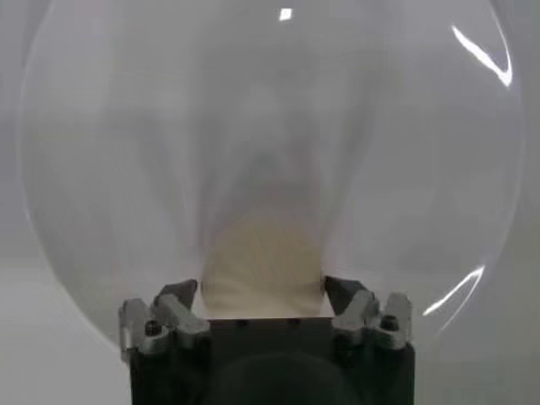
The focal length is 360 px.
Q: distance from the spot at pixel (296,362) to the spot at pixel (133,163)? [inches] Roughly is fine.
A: 6 inches
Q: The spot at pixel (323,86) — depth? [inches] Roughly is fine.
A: 10 inches
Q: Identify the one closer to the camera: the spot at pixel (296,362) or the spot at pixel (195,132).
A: The spot at pixel (296,362)
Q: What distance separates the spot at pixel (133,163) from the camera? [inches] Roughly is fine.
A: 9 inches
